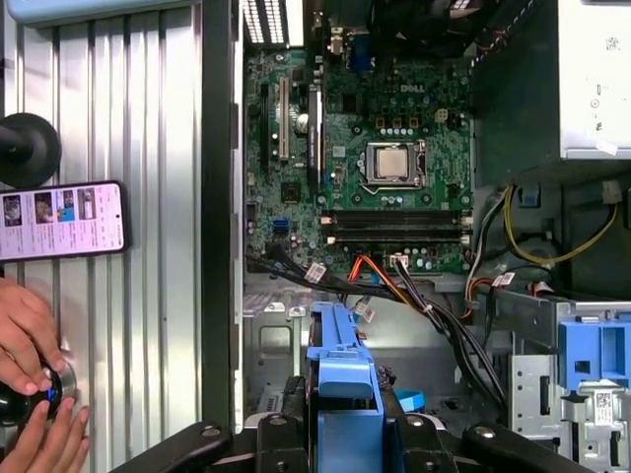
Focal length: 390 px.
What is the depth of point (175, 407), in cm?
43.2
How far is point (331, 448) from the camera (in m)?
0.120
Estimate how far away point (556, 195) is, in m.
0.434
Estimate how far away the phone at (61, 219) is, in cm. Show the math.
True size ~ 7.6 cm
Edge pixels: (59, 186), (65, 256)
Size in pixels = sqrt((65 - 59)**2 + (256 - 186)**2) = 70 px
Distance = focal length * true size / size in pixels = 390 * 7.6 / 70 = 42.3 cm
